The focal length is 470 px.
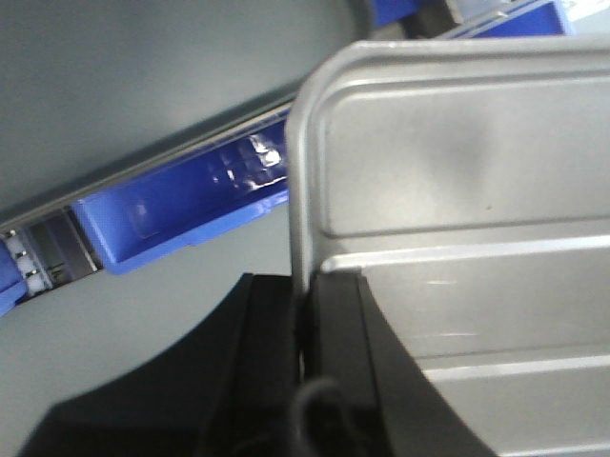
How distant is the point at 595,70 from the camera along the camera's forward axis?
4.76 inches

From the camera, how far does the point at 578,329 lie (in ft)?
0.474

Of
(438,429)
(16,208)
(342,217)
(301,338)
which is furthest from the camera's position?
(16,208)

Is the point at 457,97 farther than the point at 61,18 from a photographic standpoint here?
No

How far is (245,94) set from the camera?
26.3 centimetres

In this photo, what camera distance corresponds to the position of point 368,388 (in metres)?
0.070

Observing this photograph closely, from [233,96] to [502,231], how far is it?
0.173 meters

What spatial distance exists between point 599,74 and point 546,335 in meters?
0.077

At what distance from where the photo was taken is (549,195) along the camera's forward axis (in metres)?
0.133

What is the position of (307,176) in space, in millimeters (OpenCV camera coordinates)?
(3, -7, 114)

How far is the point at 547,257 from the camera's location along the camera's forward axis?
0.446ft

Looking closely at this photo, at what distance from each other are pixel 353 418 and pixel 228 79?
22.7cm

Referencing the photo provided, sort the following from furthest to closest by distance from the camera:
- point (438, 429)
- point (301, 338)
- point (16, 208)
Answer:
point (16, 208)
point (301, 338)
point (438, 429)

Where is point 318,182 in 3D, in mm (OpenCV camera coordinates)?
(7, -6, 122)

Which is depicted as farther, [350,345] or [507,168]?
[507,168]

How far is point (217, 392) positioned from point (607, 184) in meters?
0.124

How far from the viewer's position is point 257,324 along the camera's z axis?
0.090m

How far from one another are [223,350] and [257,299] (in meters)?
0.023

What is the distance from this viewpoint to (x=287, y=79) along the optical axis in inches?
10.24

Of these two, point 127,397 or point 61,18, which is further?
point 61,18

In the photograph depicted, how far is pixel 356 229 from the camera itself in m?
0.129

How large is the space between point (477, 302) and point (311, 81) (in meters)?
0.082

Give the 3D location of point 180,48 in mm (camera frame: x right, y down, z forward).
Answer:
(-63, -88, 263)
